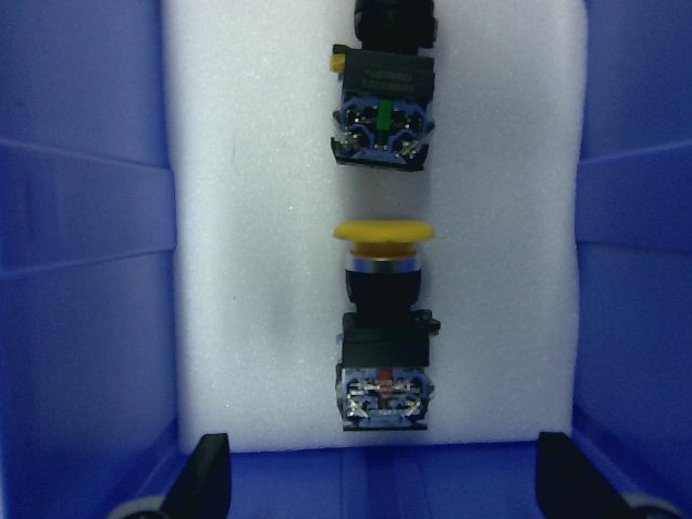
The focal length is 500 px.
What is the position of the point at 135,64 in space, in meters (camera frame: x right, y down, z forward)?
(-0.075, -0.070, 0.181)

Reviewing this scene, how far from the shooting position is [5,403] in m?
0.11

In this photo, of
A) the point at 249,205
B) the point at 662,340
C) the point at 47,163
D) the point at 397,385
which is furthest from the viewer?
the point at 249,205

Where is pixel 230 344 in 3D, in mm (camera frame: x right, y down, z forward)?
(-49, 36, 213)

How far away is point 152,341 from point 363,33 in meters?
0.14

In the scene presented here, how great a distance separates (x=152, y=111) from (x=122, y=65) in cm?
2.4

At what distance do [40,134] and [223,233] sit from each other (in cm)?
8.9

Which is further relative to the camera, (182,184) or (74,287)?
(182,184)

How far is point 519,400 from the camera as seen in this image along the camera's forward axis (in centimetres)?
21.7

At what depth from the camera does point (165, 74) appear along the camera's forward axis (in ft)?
0.67

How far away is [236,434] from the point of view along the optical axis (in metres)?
0.22

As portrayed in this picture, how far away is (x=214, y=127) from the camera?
206 millimetres

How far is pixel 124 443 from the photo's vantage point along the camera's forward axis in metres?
0.17

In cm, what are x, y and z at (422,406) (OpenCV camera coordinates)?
(2.9, 5.6, 19.0)

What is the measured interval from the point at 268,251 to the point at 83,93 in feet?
0.29

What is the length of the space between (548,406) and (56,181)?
0.20 metres

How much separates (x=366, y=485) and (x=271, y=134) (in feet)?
0.47

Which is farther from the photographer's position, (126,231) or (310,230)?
(310,230)

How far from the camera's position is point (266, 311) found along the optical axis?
213mm

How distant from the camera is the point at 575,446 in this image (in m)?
0.13

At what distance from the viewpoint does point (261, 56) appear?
20.3 centimetres

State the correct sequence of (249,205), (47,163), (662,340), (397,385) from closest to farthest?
(47,163)
(662,340)
(397,385)
(249,205)

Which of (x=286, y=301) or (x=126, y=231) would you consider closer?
(x=126, y=231)
